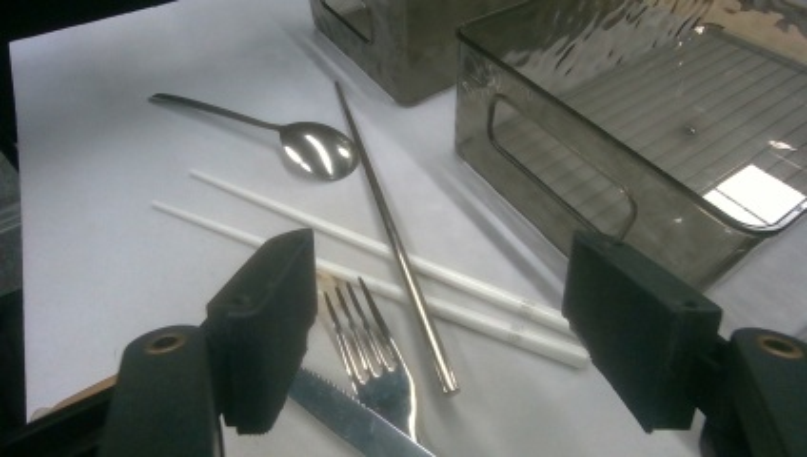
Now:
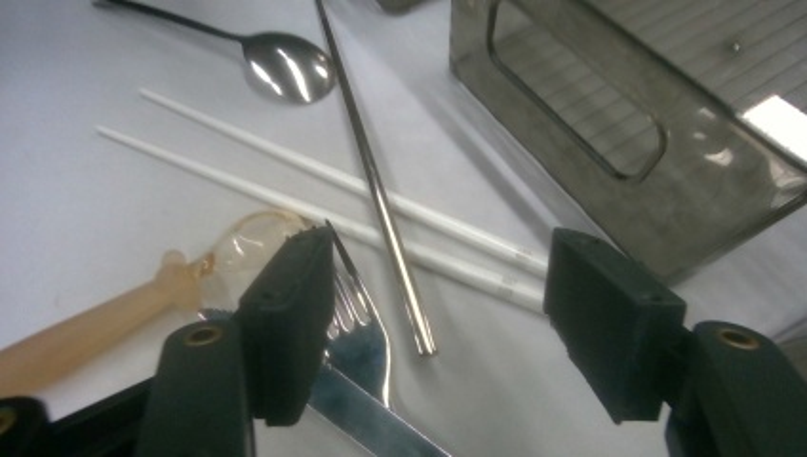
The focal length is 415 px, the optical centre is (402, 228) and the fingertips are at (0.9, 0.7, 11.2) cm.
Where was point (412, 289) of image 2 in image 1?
[432, 335]
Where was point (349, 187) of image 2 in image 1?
[374, 250]
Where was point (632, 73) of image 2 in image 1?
[604, 155]
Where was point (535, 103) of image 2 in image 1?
[529, 178]
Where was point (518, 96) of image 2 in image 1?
[515, 172]
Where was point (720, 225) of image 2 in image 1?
[688, 275]
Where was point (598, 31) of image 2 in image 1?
[573, 123]
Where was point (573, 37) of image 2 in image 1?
[555, 127]
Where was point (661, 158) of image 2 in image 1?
[634, 222]
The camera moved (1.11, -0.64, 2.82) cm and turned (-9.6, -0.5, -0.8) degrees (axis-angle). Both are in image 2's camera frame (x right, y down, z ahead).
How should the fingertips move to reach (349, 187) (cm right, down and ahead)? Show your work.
In image 1: (374, 250)
Lens distortion: small
With the camera's turn undone = (374, 250) rotated by (9.6, 0.5, 0.8) degrees = (378, 180)
Parallax in x = 378 − 349 = 29 px
Pixels from centre = 378 − 402 = -24 px
Depth = (focal length × move right − pixels from centre × move ahead) ÷ parallax = (415 × 1.11 − (-24) × 2.82) ÷ 29 = (460.65 − (-67.68)) ÷ 29 = 528.33 ÷ 29 = 18.2 cm
Right of the camera = (x − centre x) × depth ÷ focal length = (349 − 402) × 18.2 ÷ 415 = -2.3 cm
Down from the camera = (y − centre y) × depth ÷ focal length = (187 − 228) × 18.2 ÷ 415 = -1.8 cm
From the fingertips = (right, down, depth) − fingertips = (-2.3, -1.8, 18.2) − (0.9, 0.7, 11.2) = (-3.2, -2.5, 7.0) cm
Is that point where the fingertips would close? no
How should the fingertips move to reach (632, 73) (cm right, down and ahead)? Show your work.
In image 1: (604, 155)
Lens distortion: small, but the shift is too small to rely on once the turn is undone
Depth by eye ≈ 11.8 cm
Right of the camera = (x − centre x) × depth ÷ focal length = (632 − 402) × 11.8 ÷ 415 = 6.5 cm
Down from the camera = (y − centre y) × depth ÷ focal length = (73 − 228) × 11.8 ÷ 415 = -4.4 cm
From the fingertips = (right, down, depth) − fingertips = (6.5, -4.4, 11.8) − (0.9, 0.7, 11.2) = (5.6, -5.1, 0.6) cm
Is that point where the fingertips would close? no
